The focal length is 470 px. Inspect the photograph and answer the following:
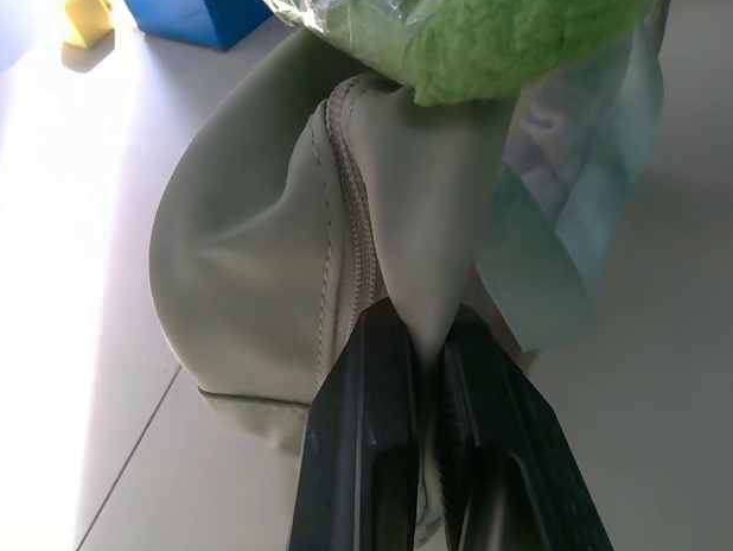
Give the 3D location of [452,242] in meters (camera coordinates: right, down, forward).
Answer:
(0.014, -0.005, 0.074)

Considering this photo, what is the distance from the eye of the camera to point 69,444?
24.3 cm

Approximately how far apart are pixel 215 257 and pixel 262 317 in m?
0.018

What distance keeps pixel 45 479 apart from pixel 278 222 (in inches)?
8.91

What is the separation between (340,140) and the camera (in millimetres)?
90

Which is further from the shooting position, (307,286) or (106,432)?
(106,432)

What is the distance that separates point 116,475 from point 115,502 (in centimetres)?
1.3

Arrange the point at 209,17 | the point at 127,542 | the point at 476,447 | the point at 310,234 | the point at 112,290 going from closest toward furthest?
the point at 476,447 → the point at 310,234 → the point at 127,542 → the point at 112,290 → the point at 209,17

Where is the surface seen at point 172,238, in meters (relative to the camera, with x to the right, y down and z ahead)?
(-0.046, -0.009, 0.113)

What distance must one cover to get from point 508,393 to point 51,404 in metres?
0.281

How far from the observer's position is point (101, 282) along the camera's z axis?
309 mm

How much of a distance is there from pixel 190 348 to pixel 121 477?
0.154 meters

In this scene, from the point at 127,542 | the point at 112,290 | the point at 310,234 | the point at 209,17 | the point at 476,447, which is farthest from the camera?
the point at 209,17

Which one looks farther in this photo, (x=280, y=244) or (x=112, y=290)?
(x=112, y=290)

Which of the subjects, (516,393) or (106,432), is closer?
(516,393)

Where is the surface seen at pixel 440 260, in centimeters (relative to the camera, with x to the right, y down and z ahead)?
(1.2, -0.2, 7.4)

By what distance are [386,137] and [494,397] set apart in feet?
0.147

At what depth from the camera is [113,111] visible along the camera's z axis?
44.1cm

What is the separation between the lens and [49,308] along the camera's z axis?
0.305 meters

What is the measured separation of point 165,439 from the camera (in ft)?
0.770

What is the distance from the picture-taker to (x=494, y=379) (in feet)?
0.219

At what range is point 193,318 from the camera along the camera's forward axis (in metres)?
0.114

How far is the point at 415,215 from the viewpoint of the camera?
0.252 ft
